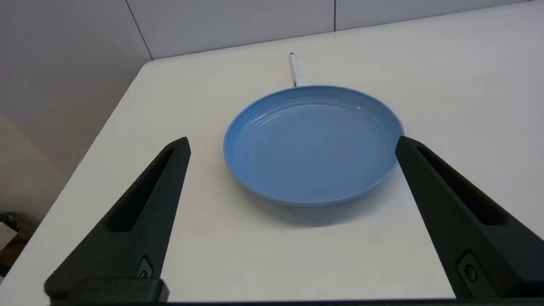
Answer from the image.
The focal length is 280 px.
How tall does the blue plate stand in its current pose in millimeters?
roughly 26 millimeters
